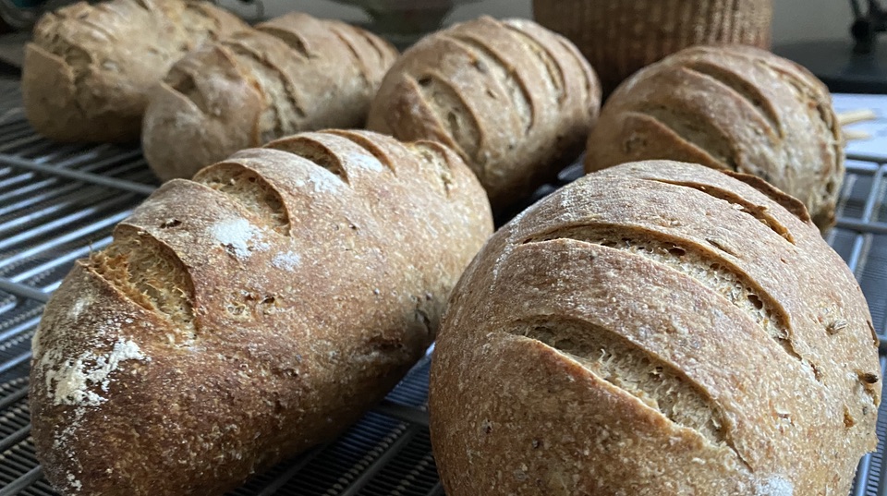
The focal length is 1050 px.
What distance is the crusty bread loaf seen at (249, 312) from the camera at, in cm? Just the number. 35.9
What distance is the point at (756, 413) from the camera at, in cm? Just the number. 30.0
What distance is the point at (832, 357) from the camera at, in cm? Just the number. 32.5
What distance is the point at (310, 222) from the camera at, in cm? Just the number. 38.7
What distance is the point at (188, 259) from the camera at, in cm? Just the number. 36.1
